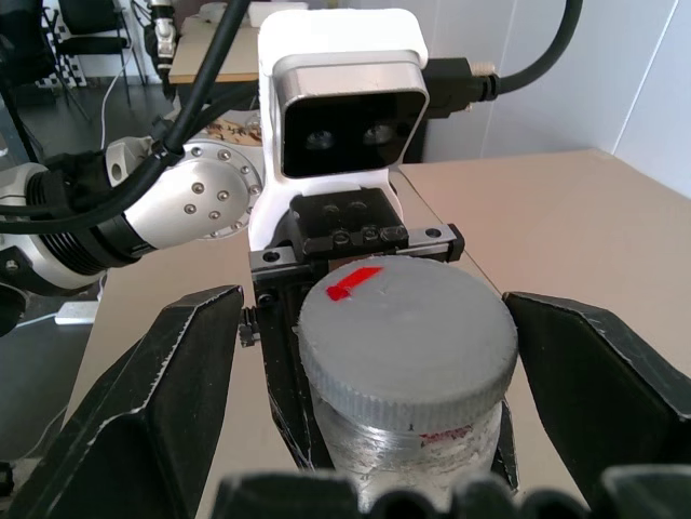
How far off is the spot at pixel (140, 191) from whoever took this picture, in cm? The spot at pixel (140, 191) lies at roughly 14.3 cm from the camera.
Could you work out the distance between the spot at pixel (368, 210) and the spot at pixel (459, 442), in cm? The distance separating the spot at pixel (368, 210) and the spot at pixel (459, 442) is roughly 8.3 cm.
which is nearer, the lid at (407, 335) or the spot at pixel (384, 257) Between the lid at (407, 335) and the spot at pixel (384, 257), the lens is nearest to the lid at (407, 335).
